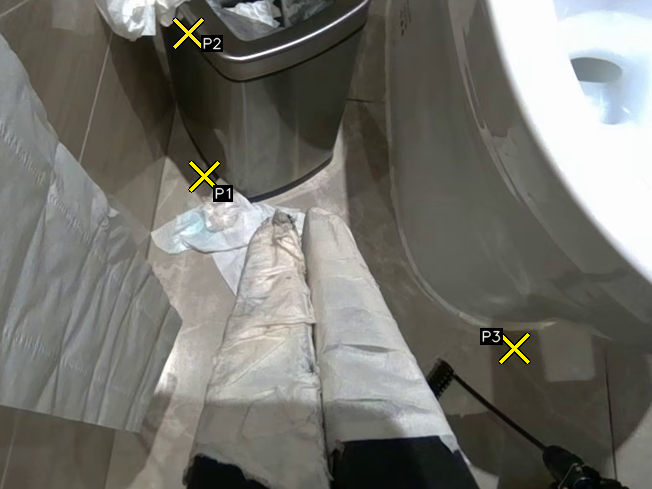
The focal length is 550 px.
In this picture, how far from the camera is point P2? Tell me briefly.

The camera is 52.5 cm from point P2.

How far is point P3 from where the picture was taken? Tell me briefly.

It's about 74.7 cm away.

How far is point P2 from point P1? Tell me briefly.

roughly 29.2 cm

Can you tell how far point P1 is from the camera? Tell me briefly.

About 79.3 cm from the camera.

